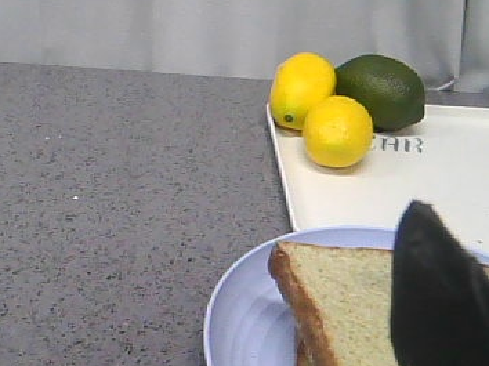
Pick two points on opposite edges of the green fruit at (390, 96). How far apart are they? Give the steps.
True size ≈ 8.3 cm
Edge pixels: (352, 59), (417, 121)
Apparent size = √((417 − 352)² + (121 − 59)²) = 90 px
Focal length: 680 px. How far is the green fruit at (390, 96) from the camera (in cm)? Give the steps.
Distance = focal length × true size ÷ apparent size = 680 × 8.3 ÷ 90 = 62.7 cm
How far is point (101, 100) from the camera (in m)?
0.688
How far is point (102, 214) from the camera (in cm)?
50.0
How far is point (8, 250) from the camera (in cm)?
45.4
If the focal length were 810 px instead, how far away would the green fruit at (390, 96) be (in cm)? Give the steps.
Distance = focal length × true size ÷ apparent size = 810 × 8.3 ÷ 90 = 74.7 cm
